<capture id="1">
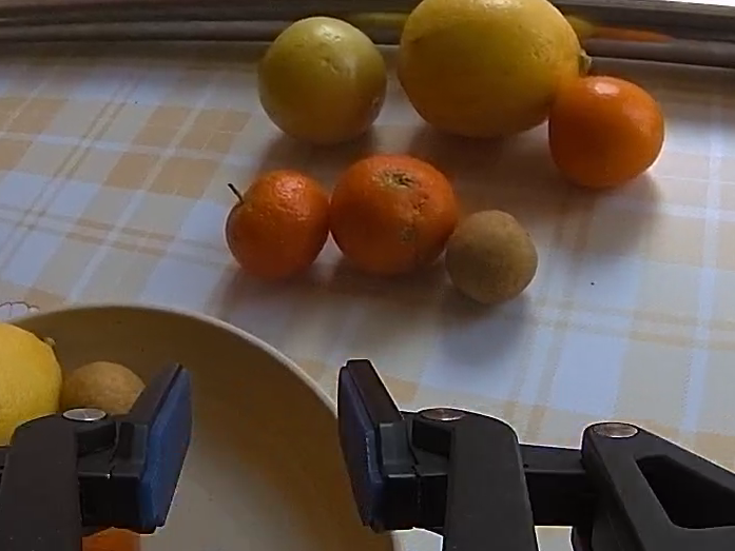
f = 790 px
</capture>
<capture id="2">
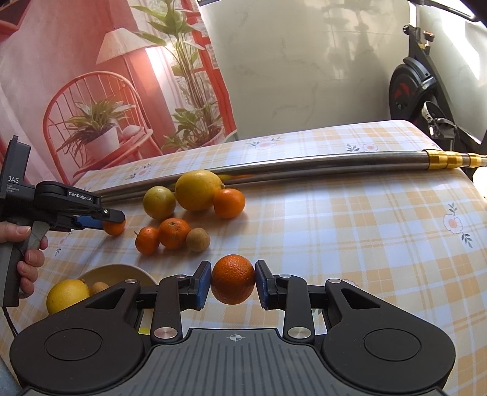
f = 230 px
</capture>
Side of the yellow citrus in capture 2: left.
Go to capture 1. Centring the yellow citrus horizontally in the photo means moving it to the left.
